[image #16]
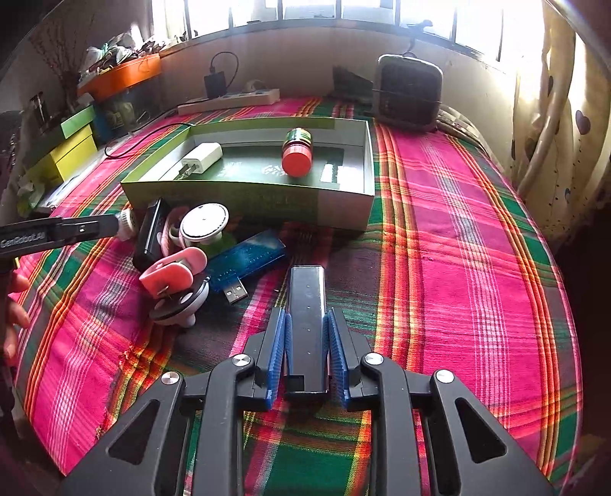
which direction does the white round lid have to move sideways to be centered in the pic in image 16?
right
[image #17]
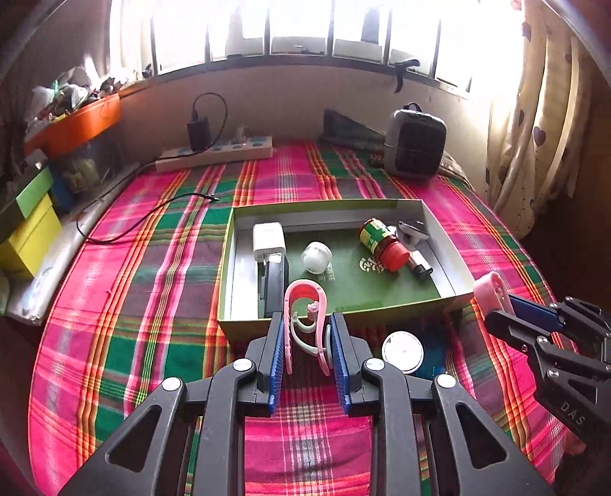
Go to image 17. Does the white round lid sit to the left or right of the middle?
right
